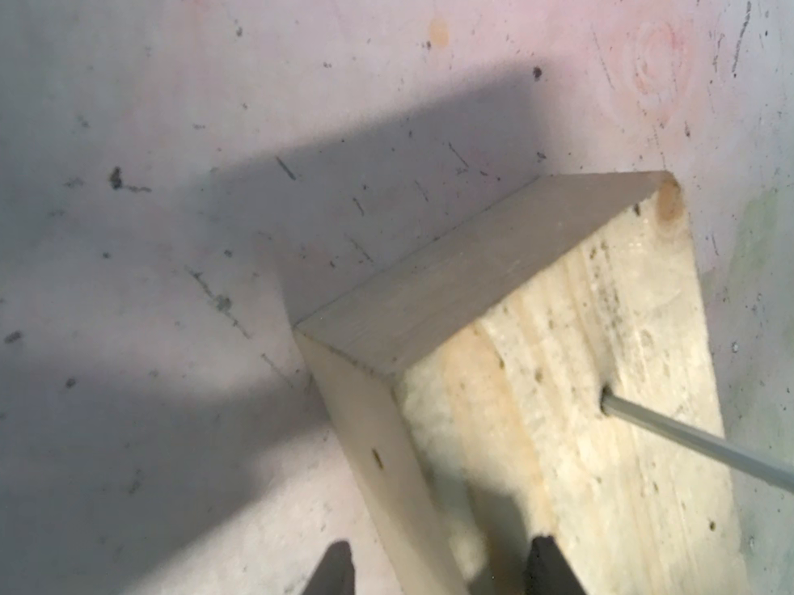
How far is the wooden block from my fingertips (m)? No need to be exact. 0.04
